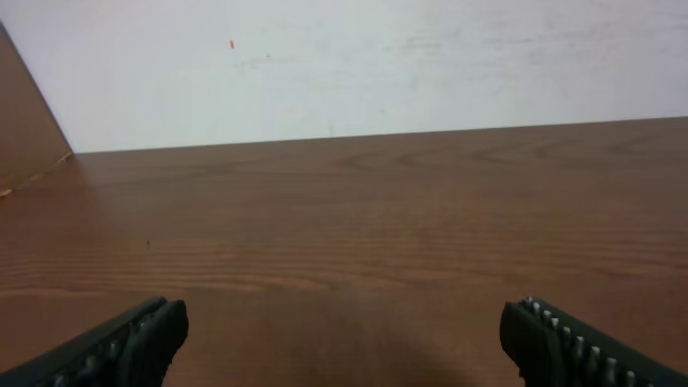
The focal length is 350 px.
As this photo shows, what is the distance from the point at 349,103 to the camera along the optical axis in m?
0.59

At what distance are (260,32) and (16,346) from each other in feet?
1.54

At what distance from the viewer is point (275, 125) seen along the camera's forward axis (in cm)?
61.0

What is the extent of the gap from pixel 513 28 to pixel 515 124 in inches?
6.08

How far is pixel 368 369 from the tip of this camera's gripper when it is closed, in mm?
185

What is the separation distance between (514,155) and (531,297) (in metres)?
0.28

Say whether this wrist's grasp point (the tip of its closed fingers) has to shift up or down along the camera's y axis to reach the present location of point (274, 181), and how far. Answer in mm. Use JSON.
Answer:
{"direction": "up", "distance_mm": 52}

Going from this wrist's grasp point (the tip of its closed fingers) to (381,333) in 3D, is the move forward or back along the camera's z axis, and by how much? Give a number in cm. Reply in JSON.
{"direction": "forward", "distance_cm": 18.3}

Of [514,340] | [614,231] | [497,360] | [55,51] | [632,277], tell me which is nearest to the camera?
[514,340]

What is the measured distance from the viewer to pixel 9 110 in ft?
1.80

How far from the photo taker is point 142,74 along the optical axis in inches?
22.57

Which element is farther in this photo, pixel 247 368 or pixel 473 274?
pixel 473 274

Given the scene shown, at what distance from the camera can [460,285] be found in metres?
0.31

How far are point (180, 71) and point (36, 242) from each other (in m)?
0.32

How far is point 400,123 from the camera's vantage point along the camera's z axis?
0.60 meters

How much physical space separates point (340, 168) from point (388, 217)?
14.2 centimetres

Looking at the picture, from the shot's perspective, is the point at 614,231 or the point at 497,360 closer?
the point at 497,360

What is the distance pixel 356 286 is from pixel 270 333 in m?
0.09

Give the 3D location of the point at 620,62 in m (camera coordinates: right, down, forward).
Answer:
(0.428, -0.205, 0.539)

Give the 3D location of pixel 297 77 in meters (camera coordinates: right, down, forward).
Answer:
(-0.080, -0.189, 0.567)

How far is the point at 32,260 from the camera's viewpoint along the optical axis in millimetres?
394

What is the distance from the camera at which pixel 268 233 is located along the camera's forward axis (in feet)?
1.31

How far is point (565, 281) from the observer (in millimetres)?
307

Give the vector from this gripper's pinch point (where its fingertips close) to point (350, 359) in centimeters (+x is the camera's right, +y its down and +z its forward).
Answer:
(0.4, 9.1, 16.6)

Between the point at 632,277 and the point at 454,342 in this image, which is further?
the point at 632,277

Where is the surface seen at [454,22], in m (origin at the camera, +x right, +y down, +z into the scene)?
(0.160, -0.256, 0.517)

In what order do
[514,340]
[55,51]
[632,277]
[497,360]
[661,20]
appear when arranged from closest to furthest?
[514,340], [497,360], [632,277], [661,20], [55,51]
